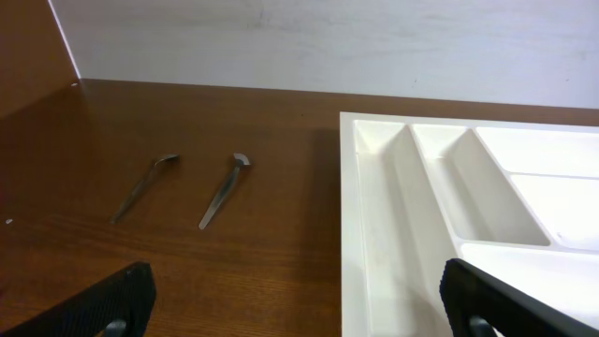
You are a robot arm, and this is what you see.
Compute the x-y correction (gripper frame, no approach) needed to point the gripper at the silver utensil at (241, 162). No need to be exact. left by 8 cm, then down by 10 cm
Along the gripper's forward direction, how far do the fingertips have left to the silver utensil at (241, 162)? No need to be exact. 30 cm
